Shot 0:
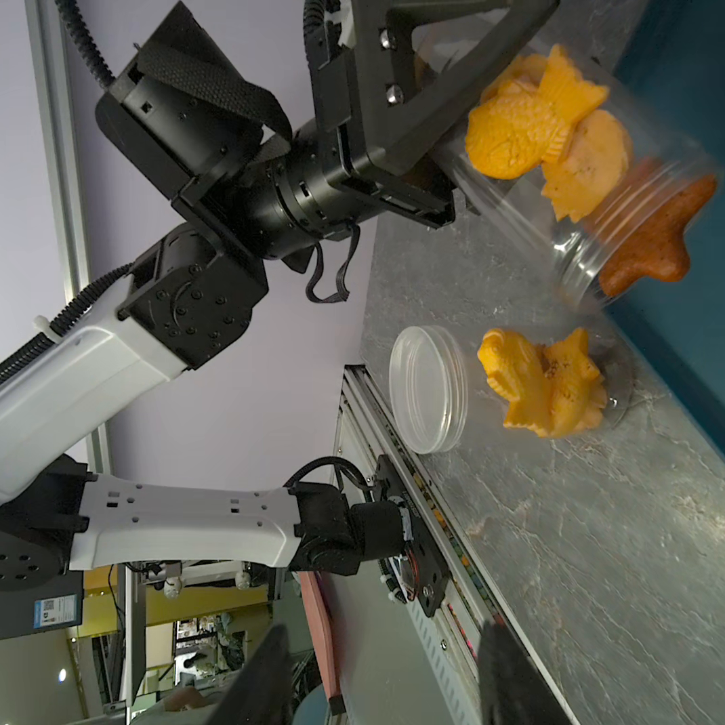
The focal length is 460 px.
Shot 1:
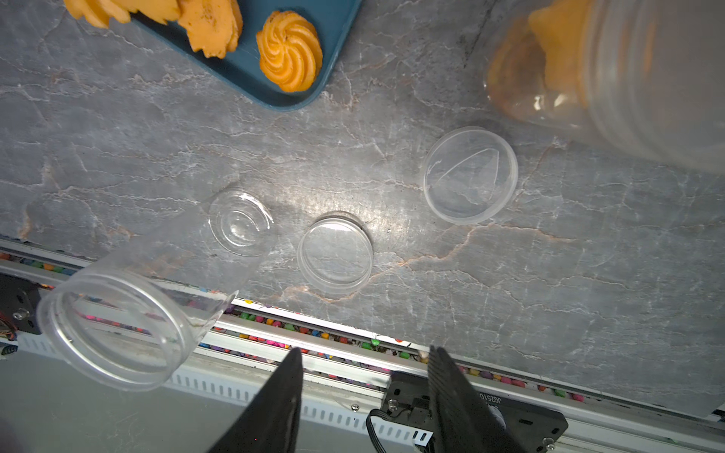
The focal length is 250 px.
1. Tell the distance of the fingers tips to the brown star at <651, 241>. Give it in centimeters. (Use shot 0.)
~14.8 cm.
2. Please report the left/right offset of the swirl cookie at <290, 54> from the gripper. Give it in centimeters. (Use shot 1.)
Left by 4.7 cm.
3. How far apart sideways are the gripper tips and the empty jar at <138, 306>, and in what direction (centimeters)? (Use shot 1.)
Left by 10.5 cm.
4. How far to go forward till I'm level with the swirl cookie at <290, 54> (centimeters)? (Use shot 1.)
~12.0 cm.
